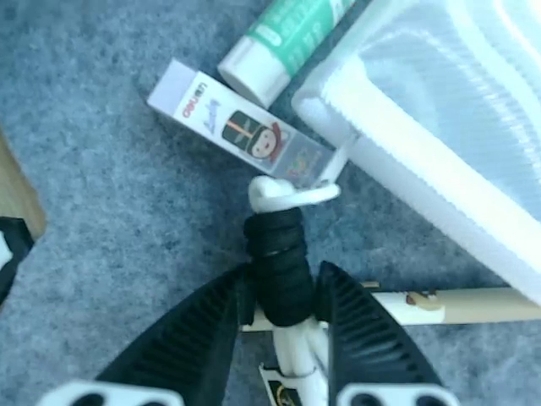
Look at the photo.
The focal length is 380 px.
Along the optical axis, what's the offset from pixel 210,320 to pixel 106,187? (Unit: cm)
3

What distance separates the beige pencil @ 439,304 from the camera? (Unit: cm)
13

Of the two, the small printed eraser box @ 241,127 and pixel 143,333, which is closest to the camera?
pixel 143,333

Please report the distance between the lens and the green glue stick @ 286,34. (Unit: cm)
12

Need depth of the white pen @ 275,241 from the camera. (Unit: cm)
11

